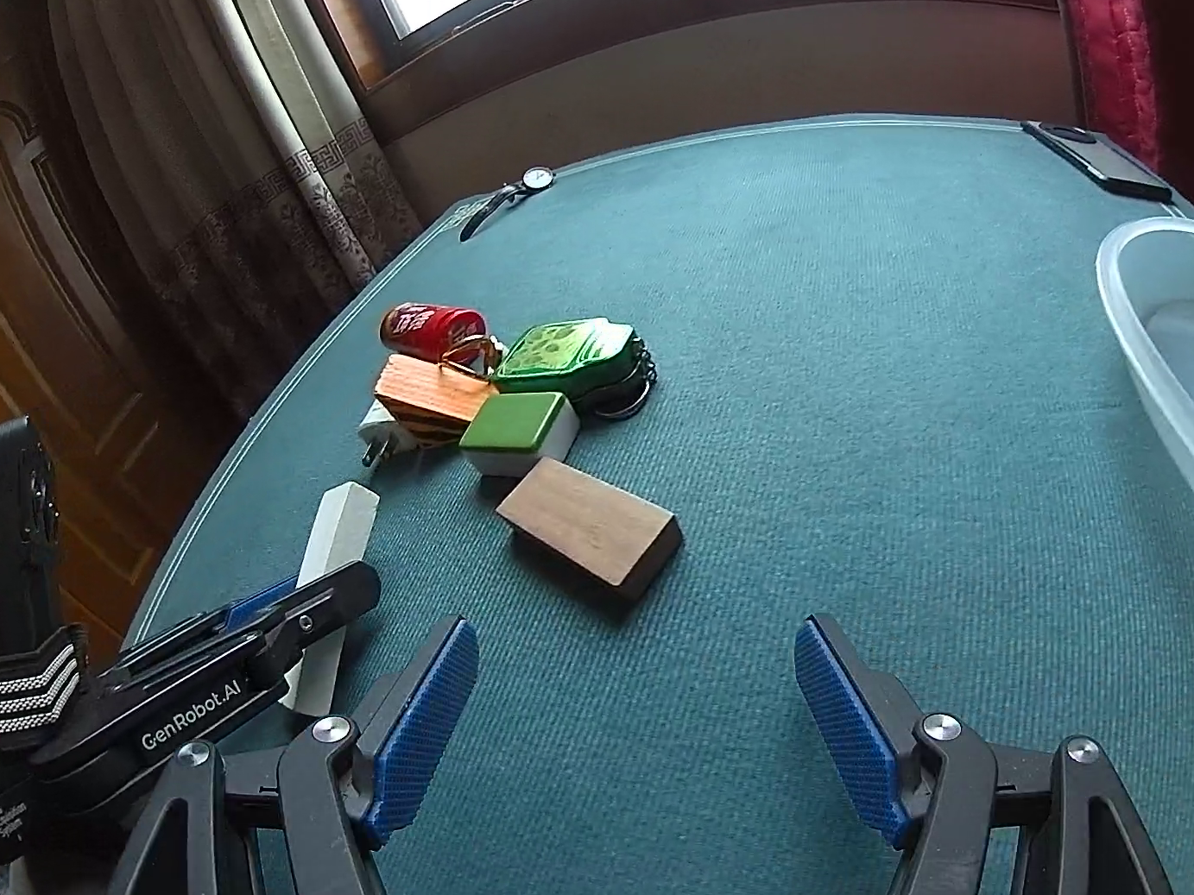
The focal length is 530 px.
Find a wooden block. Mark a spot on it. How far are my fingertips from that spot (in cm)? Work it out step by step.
Where the fingertips would meet: pixel (644, 624), depth ≈ 12.9 cm
Wooden block: pixel (585, 519), depth ≈ 16.2 cm
Forward = object depth - fingertip depth = 16.2 - 12.9 = 3.3 cm
Right of the fingertips ≈ -1.8 cm
Down from the fingertips ≈ -2.4 cm
Total distance = √(forward² + right² + down²) = √(3.3² + (-1.8)² + (-2.4)²) = 4.5 cm
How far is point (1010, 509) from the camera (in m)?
0.13
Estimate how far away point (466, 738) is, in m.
0.14
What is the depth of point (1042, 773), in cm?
5.8
